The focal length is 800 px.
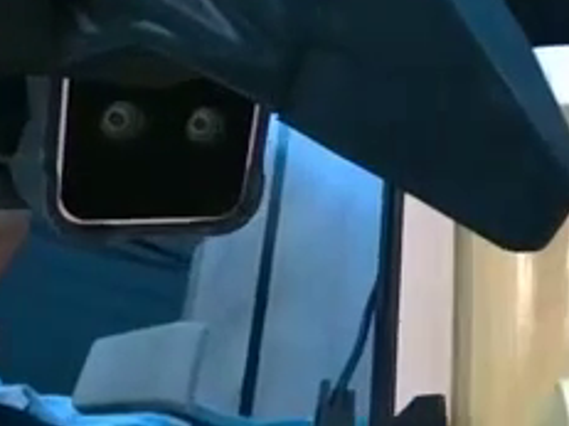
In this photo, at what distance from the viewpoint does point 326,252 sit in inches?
89.31

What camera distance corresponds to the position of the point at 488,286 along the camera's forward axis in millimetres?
92

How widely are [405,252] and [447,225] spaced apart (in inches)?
1.47

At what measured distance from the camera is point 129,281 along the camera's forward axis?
8.836 ft

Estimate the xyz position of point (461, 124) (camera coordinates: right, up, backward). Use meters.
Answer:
(0.021, 0.011, -0.094)

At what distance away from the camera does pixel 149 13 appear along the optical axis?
0.12 metres

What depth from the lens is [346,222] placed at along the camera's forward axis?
225.3 cm

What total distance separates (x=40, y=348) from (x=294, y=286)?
0.70m

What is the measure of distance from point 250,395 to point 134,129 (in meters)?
2.17

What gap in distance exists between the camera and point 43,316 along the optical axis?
7.904 ft

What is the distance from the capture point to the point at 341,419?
44.1cm

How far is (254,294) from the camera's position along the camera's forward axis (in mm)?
2510

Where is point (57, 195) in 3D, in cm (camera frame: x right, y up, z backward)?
(-4.1, 0.3, -16.4)

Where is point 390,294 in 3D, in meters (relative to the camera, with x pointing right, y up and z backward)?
(0.068, -0.051, -0.503)

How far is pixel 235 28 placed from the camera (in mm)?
115

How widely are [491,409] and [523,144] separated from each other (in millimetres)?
31
